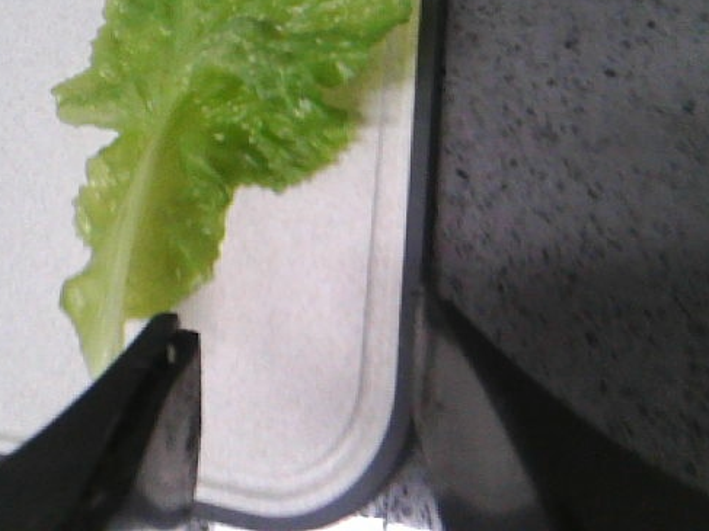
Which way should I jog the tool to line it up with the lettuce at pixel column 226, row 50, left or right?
left
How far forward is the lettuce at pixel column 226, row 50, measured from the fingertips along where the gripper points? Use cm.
12 centimeters
